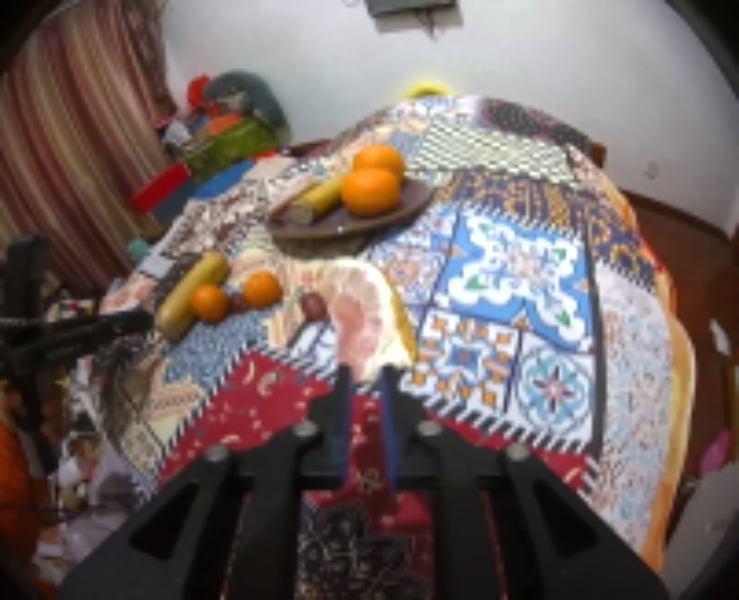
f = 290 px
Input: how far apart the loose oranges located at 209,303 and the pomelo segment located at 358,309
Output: 14 cm
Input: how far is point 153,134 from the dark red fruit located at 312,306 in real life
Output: 204 cm
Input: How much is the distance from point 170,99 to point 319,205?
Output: 219 cm
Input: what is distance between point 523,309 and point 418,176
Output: 26 cm
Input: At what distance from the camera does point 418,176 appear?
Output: 37 cm
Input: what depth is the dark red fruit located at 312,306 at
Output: 21 cm
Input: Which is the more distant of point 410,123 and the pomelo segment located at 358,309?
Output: Point 410,123
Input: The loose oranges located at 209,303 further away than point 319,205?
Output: No
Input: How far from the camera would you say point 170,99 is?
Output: 131 cm
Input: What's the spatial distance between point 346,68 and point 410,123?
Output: 112 cm
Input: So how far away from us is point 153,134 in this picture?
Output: 125 cm
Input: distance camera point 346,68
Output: 110 cm
